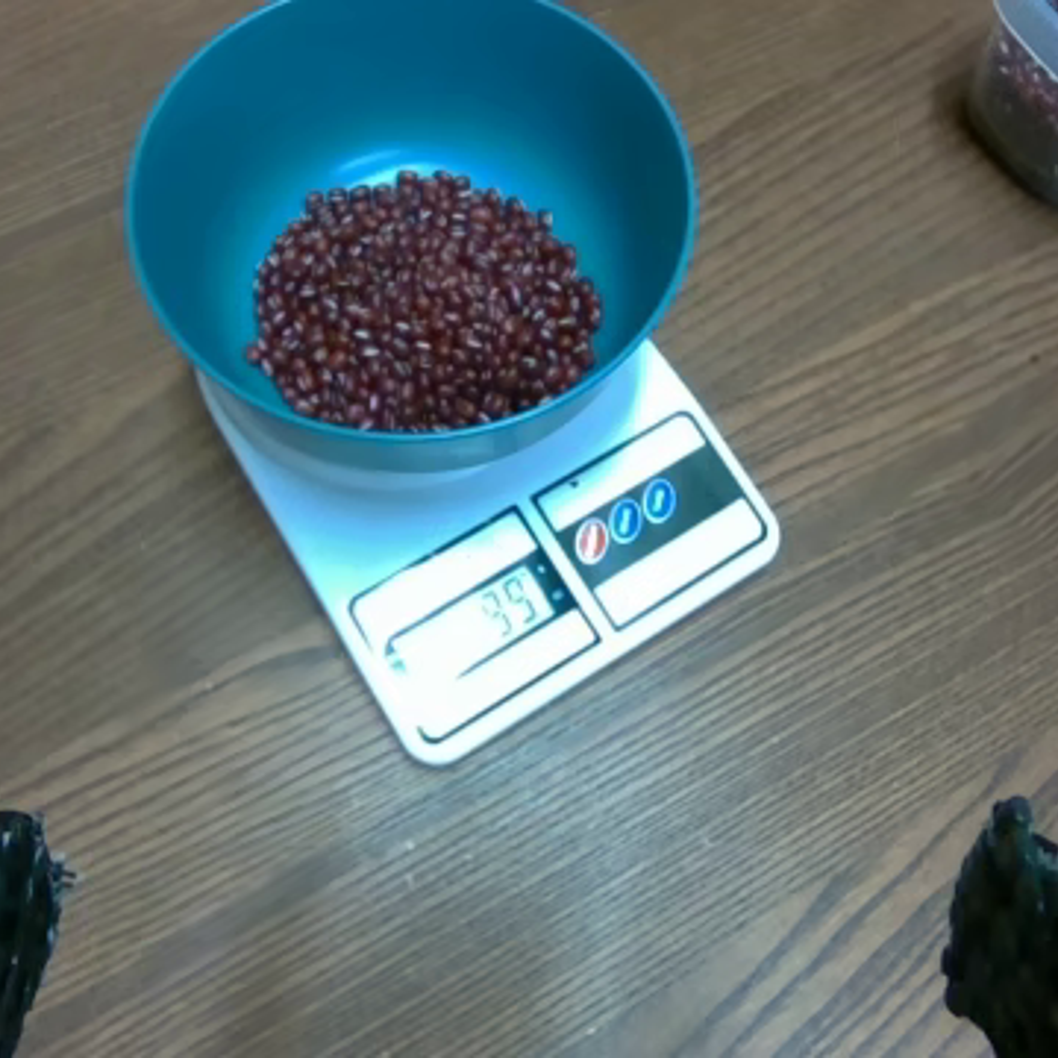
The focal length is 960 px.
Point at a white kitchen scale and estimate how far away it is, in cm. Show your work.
Pixel: (501, 571)
Edge pixels: (309, 578), (671, 370)
Size in the image = √((671 - 309)² + (578 - 370)²) = 418 px
Real size ≈ 15.0 cm
Depth = focal length · real size / size in the image = 960 · 15.0 / 418 = 34.4 cm
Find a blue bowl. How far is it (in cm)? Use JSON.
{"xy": [345, 89], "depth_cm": 33.4}
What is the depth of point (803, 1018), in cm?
30.0
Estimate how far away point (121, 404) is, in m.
0.366
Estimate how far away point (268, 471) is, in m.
0.333
